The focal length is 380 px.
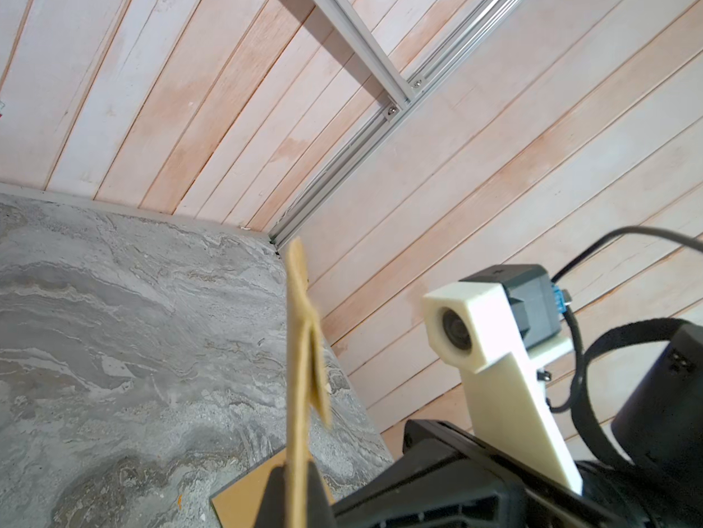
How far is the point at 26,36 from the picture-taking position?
318 millimetres

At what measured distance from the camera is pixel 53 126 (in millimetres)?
389

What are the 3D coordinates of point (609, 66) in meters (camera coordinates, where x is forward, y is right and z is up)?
(0.640, 0.380, 0.280)

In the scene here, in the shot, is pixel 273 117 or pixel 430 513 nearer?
pixel 430 513

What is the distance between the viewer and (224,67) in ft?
1.583

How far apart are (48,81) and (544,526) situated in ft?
1.708

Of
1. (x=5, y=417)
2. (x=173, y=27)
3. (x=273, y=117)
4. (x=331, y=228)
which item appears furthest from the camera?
(x=331, y=228)

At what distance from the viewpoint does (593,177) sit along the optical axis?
2.117 feet

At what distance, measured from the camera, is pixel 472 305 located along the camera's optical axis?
16.0cm

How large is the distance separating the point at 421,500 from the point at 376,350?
62.3 cm

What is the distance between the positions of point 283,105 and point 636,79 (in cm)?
52.3

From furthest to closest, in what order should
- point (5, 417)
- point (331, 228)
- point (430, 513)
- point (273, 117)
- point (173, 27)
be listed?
point (331, 228) > point (273, 117) > point (173, 27) > point (5, 417) > point (430, 513)

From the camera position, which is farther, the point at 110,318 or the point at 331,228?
the point at 331,228

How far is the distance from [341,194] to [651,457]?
670 mm

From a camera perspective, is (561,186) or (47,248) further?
(561,186)

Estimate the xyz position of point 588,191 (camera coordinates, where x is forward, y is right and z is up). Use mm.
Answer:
(647, 357, 104)

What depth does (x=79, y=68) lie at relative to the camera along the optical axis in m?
0.368

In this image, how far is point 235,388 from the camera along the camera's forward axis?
46.6 centimetres

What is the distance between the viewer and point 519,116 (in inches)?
26.97

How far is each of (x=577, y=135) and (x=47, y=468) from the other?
780 millimetres

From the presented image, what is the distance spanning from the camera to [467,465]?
0.170m

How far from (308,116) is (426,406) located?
538 mm

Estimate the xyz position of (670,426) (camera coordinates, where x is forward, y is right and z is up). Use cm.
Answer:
(19.1, 13.8, -6.7)
